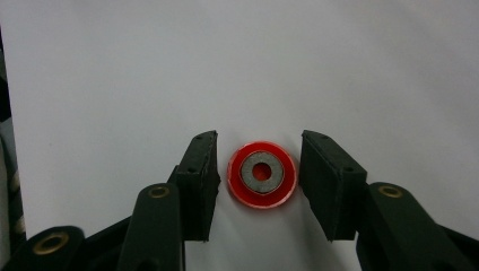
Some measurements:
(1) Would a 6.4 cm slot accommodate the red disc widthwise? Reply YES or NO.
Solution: YES
